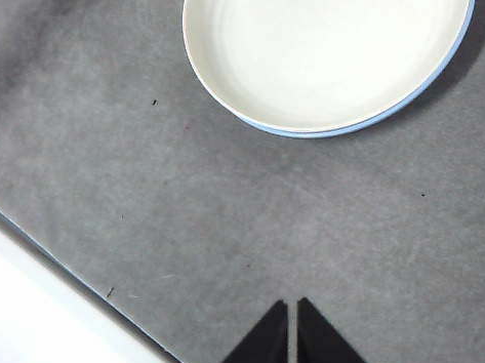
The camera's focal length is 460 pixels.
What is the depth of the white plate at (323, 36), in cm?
32.4
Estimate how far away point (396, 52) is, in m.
0.321
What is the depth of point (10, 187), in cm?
41.6
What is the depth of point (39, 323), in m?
0.368
